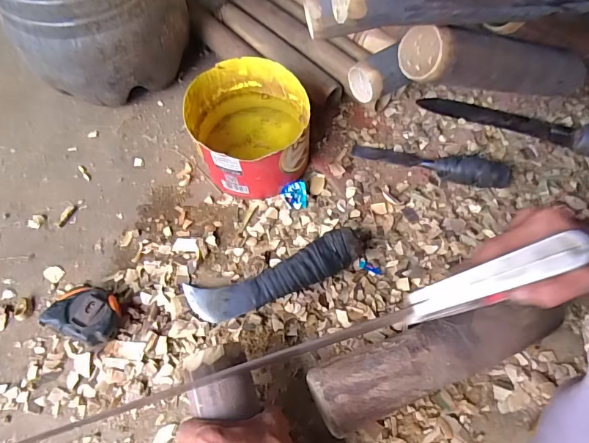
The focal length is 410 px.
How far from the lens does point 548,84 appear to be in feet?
1.492

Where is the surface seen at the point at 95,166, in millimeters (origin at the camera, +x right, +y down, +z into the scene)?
(-273, -75, 565)

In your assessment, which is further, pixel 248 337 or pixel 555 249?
pixel 248 337

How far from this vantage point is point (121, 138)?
0.588 meters

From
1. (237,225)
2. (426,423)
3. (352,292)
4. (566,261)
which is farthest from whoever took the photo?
(237,225)

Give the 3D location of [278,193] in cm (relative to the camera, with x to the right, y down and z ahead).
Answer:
(-2.0, -3.6, 53.4)

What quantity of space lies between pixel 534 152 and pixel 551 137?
0.088ft

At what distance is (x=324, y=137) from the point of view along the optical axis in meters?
0.575

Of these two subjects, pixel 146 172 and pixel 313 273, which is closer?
pixel 313 273

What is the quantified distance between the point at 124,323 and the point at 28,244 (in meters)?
0.171

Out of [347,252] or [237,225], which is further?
[237,225]

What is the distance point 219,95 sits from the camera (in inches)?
21.72

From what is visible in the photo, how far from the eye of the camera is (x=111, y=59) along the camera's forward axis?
0.520 meters

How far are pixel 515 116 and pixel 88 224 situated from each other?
0.594 meters

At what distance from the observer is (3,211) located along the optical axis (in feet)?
1.736

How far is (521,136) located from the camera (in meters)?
0.574

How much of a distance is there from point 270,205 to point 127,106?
0.905 feet

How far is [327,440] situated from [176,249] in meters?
0.273

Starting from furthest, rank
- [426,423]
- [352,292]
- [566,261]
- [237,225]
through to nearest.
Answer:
[237,225] → [352,292] → [426,423] → [566,261]

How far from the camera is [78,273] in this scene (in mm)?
495

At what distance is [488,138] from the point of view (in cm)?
57.5

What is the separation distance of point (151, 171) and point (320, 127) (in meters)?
0.242

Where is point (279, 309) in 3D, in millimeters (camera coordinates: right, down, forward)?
(-17, 101, 470)
